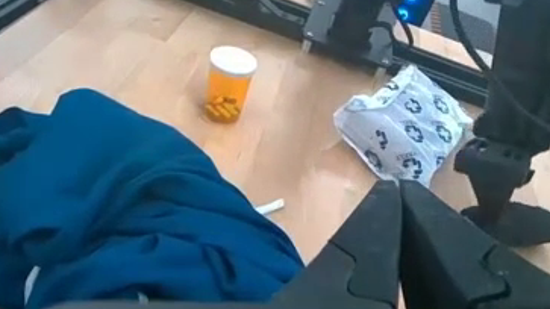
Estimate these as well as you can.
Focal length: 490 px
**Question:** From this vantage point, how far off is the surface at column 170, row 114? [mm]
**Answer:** Approx. 497 millimeters

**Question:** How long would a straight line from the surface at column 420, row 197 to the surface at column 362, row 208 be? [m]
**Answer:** Approx. 0.012 meters

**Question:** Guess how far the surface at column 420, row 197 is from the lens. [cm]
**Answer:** Approx. 9.1 centimeters

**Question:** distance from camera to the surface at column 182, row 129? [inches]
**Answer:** Approx. 19.1 inches

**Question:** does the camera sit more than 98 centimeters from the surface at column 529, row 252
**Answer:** No

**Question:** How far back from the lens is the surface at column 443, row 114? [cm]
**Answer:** Approx. 55.6 centimeters

